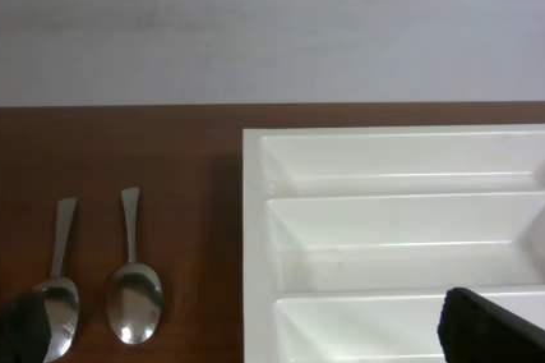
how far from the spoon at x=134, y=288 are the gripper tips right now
23.0 centimetres.

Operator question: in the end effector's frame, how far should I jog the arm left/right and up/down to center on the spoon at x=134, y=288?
Left by 8.3 centimetres, down by 14.1 centimetres.

